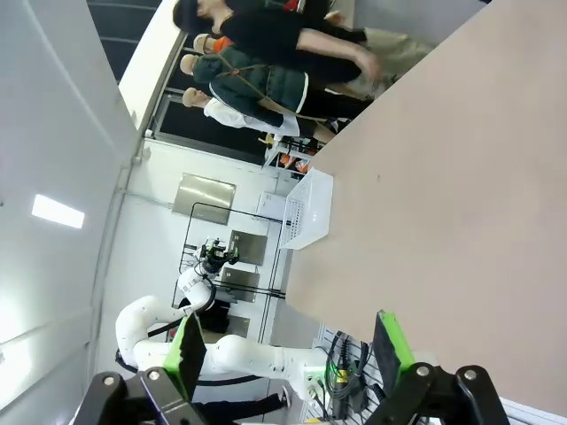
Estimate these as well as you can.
the spot at 25,336 vs the spot at 220,158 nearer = The spot at 25,336.
lens-to-spot at 112,197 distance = 3.50 metres.
the spot at 205,158 camera distance = 4.05 metres.
the spot at 205,158 distance from the spot at 244,231 = 1.08 metres.
distance from the spot at 220,158 to the spot at 198,190 = 0.50 metres.
the spot at 112,197 / the spot at 25,336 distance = 2.09 metres.
the spot at 198,190 z-depth = 4.00 metres.
the spot at 244,231 distance to camera = 4.09 metres.
